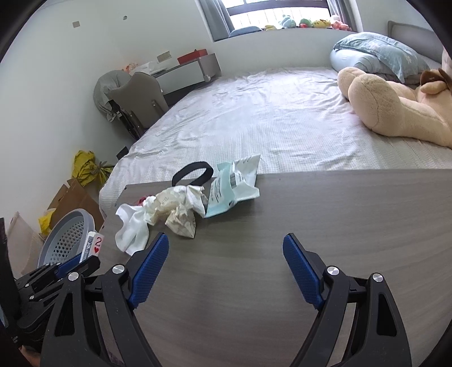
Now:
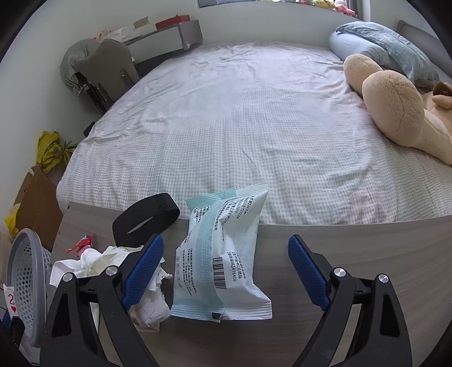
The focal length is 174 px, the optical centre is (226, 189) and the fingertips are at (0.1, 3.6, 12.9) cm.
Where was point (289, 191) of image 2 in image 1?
[288, 175]
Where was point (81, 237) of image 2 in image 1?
[140, 197]
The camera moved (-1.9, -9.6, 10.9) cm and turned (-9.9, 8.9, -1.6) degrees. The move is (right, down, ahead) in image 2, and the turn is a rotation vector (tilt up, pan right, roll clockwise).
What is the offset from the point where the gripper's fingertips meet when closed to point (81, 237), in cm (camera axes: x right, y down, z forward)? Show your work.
Match in image 1: (140, 197)
Lens distortion: too large to triangulate
Estimated depth ~ 16.3 cm
Right of the camera ~ -19.1 cm
Down from the camera ~ 6.4 cm
Offset = (right, down, depth) - fingertips = (-19.1, 6.4, 16.3) - (0.1, 3.6, 12.9) = (-19.2, 2.8, 3.4) cm
Would the fingertips close on that exact spot? no
